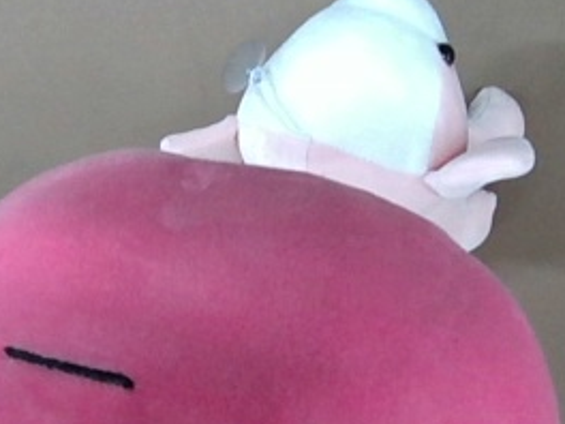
Prompt: Determine whether the surface at column 129, row 300 is located at a distance greater than 8.9 centimetres from the camera.
Response: Yes.

Prompt: The surface at column 221, row 251 vs the surface at column 315, row 110: is the first one nearer the camera?
Response: Yes.

Prompt: the depth at the surface at column 476, row 407? Reply in plain English.
Response: The depth of the surface at column 476, row 407 is 17.1 centimetres.

Prompt: The surface at column 253, row 296 — depth? Reply in plain English.
Response: The distance from the camera to the surface at column 253, row 296 is 16.5 centimetres.

Prompt: is the camera less than 140 centimetres away from the surface at column 180, row 54
Response: Yes.

